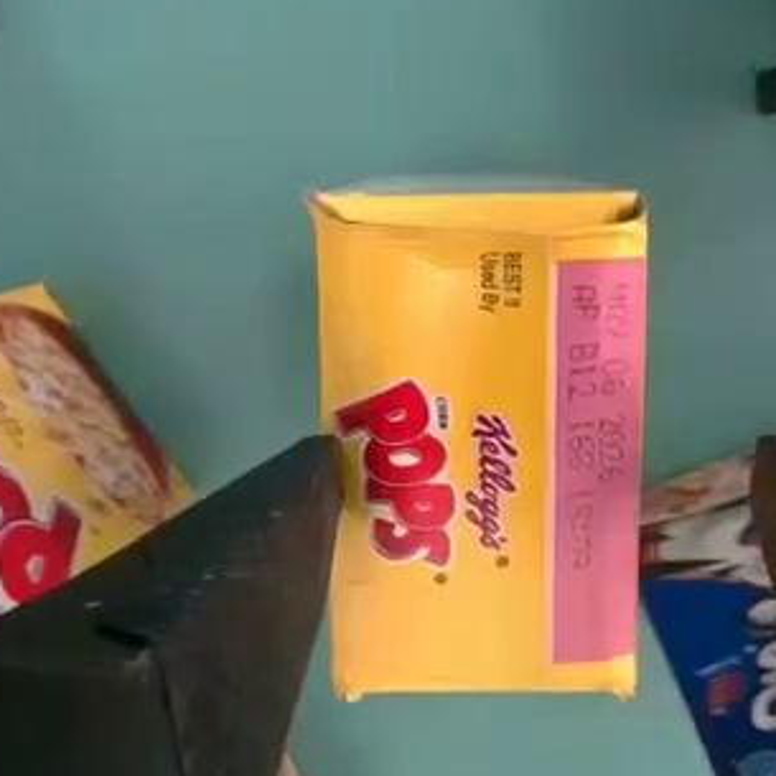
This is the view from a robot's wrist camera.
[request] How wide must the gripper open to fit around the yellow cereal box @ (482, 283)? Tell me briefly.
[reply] In reality, the yellow cereal box @ (482, 283) is 3.7 cm wide.
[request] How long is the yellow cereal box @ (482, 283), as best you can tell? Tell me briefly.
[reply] The span of the yellow cereal box @ (482, 283) along its longest direction is 6.4 cm.
